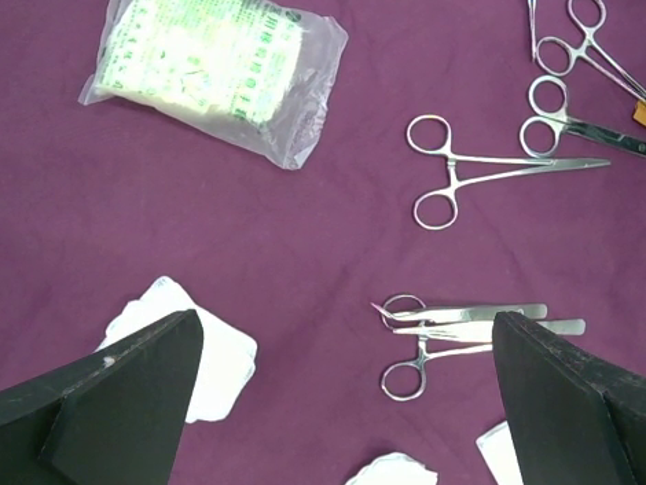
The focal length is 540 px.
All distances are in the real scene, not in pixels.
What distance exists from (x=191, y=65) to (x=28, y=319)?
0.16 metres

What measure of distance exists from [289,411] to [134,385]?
0.721 feet

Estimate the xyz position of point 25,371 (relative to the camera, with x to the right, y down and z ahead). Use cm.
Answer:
(-16.0, 7.0, 29.8)

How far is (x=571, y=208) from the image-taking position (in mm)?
341

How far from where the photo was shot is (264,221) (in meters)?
0.32

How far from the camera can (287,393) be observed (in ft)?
1.04

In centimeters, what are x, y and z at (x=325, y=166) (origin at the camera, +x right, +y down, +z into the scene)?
(0.2, -4.4, 32.1)

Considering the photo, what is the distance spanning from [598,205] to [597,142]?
42 millimetres

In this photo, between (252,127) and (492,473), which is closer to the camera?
(252,127)

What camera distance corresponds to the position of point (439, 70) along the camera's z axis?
330mm

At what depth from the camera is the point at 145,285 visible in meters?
0.31

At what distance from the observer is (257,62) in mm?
290

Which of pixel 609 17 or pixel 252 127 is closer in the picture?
pixel 252 127

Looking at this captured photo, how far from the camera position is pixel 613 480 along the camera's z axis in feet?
0.24

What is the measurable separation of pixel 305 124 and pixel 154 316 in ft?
0.45

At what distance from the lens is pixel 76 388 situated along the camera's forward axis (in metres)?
0.09

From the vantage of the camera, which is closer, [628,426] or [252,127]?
[628,426]
